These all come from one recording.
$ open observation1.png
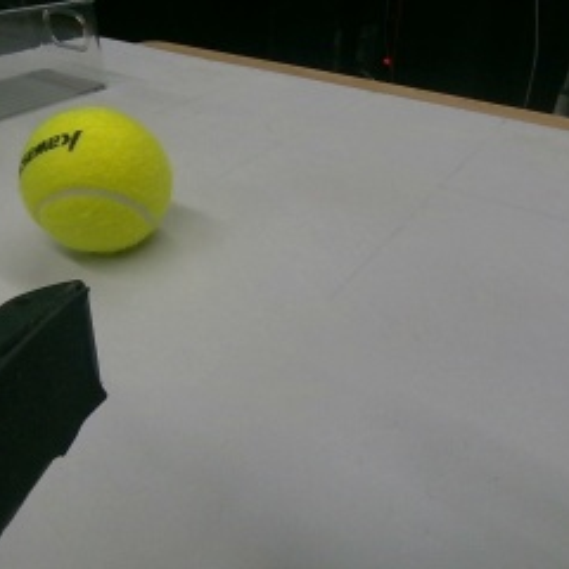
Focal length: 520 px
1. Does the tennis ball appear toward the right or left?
left
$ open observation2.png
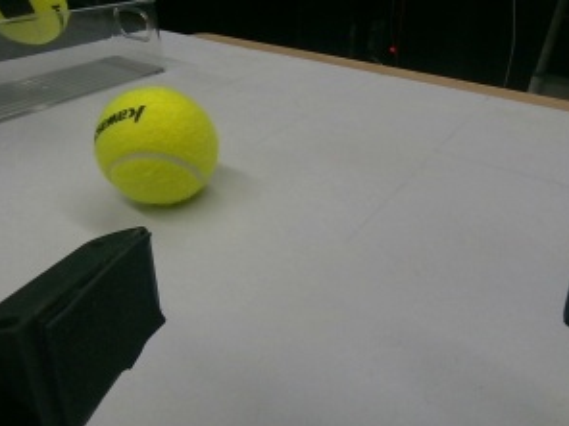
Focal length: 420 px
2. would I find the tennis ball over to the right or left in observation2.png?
left
